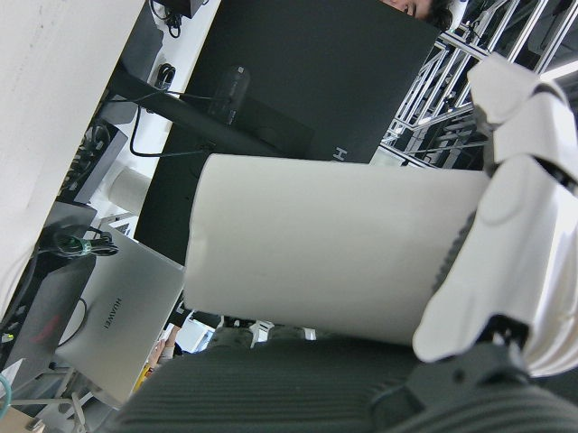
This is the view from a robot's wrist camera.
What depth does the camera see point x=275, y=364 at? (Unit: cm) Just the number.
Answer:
9.9
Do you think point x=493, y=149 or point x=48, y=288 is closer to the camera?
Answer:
point x=493, y=149
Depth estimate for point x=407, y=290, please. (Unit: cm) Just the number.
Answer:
11.0
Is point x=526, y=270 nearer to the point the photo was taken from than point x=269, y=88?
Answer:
yes
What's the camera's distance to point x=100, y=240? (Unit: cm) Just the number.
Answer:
69.7
